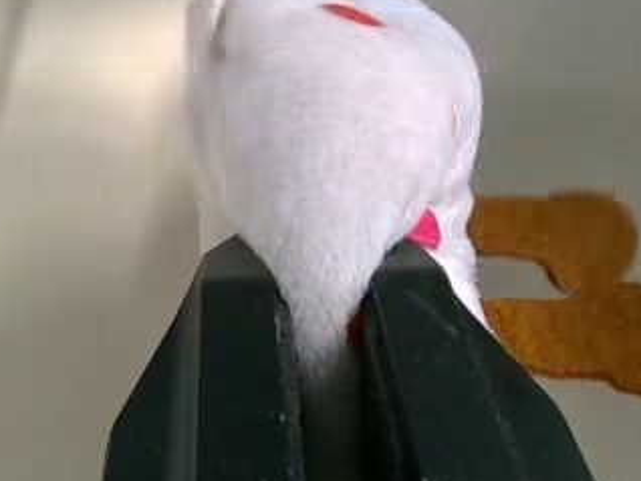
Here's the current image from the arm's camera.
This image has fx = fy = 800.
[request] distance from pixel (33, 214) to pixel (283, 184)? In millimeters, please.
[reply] 80
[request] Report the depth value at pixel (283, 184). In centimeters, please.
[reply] 7.5
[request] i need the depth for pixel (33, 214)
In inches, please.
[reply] 5.5
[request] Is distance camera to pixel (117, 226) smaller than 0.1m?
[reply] No.
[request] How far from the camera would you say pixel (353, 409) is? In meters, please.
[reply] 0.073
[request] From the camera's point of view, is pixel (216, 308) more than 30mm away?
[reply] Yes.
